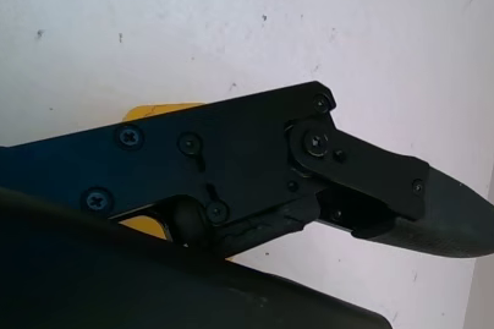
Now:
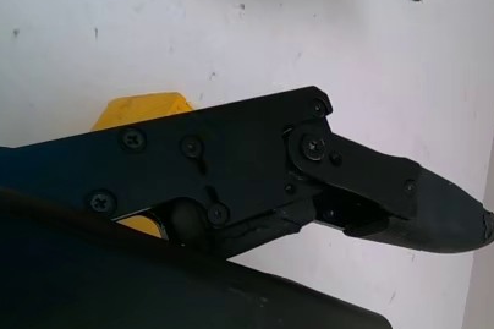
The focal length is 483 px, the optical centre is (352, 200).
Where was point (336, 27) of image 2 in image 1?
[353, 42]
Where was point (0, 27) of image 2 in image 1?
[24, 27]
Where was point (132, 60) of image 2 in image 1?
[154, 67]
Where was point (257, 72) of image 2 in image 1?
[275, 85]
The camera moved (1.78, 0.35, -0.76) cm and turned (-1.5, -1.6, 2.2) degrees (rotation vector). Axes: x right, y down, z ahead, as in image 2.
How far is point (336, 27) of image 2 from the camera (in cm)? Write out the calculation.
In image 1: (353, 42)
Lens distortion: small
Without the rotation = (353, 42) rotated by (1.5, 1.6, -2.2) degrees = (360, 28)
Parallax in x = 360 - 336 = 24 px
Pixels from centre = 360 - 352 = 8 px
Depth = (focal length * move right - pixels from centre * move ahead) / parallax = (483 * 1.78 - 8 * (-0.76)) / 24 = (859.74 - (-6.08)) / 24 = 865.82 / 24 = 36.1 cm
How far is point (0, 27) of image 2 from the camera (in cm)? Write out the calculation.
In image 1: (24, 27)
Lens distortion: too large to triangulate
Depth ~ 17.8 cm
